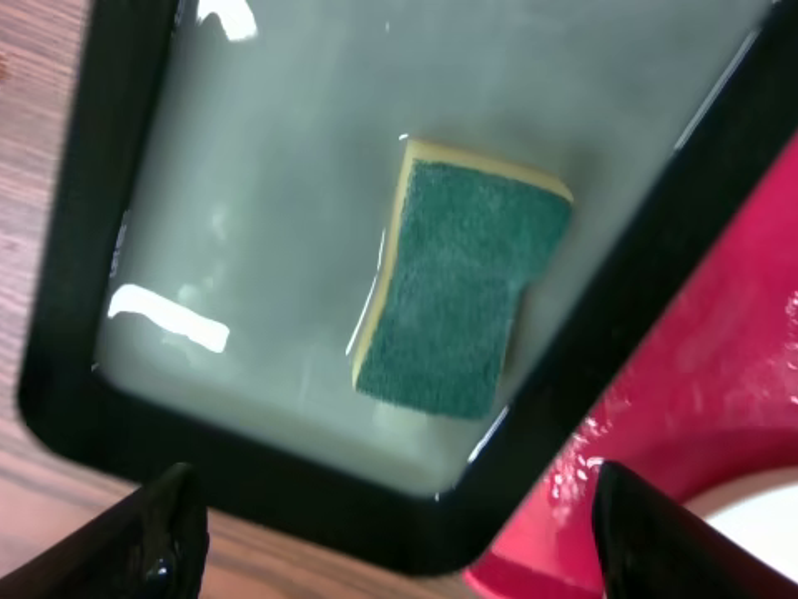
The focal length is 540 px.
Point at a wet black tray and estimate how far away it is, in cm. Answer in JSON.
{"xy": [85, 300], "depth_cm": 20.1}
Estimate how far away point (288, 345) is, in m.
0.223
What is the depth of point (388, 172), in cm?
19.3
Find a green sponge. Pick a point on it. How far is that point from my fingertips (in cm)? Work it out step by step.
Where the fingertips would meet: pixel (394, 492), depth ≈ 9.5 cm
Green sponge: pixel (459, 285), depth ≈ 17.9 cm
Ahead = object depth - fingertip depth = 17.9 - 9.5 = 8.4 cm
Right of the fingertips ≈ 2.1 cm
Down from the fingertips ≈ -3.9 cm
Distance = √(ahead² + right² + down²) = √(8.4² + 2.1² + (-3.9)²) = 9.5 cm
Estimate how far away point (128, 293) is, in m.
0.215
